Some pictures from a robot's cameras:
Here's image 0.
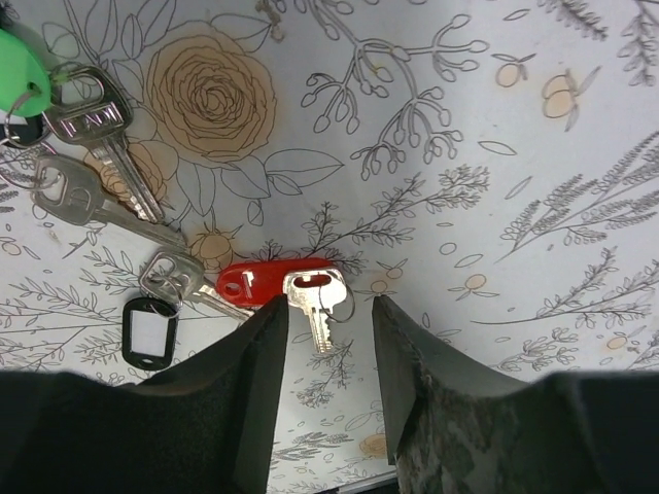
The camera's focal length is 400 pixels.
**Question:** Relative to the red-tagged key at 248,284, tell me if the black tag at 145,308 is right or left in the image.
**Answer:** left

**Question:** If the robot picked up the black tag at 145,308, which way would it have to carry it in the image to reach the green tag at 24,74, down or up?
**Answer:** up

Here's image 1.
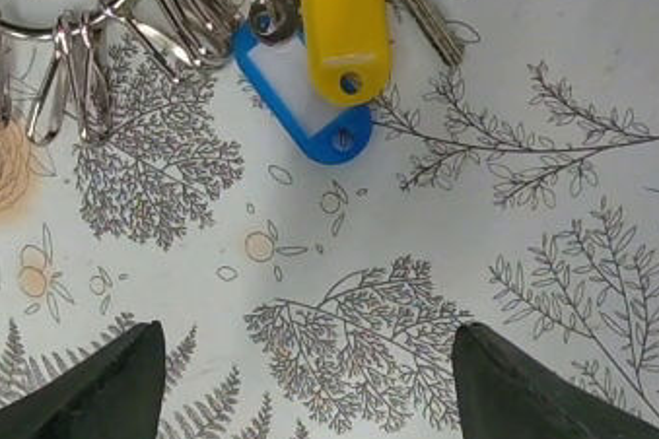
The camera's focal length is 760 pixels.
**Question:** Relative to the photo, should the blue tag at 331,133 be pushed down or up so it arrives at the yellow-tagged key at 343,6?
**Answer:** up

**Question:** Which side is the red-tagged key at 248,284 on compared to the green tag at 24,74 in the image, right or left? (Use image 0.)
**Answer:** right

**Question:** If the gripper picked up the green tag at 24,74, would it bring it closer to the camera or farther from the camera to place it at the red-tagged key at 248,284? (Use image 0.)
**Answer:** farther

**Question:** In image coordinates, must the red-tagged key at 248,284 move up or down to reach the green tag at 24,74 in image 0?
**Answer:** up

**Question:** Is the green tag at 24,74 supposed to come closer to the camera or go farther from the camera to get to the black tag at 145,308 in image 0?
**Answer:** farther

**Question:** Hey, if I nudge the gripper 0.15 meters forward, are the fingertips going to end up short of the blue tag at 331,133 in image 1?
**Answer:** No

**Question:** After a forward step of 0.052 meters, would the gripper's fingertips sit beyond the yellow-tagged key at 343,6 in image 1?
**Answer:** No

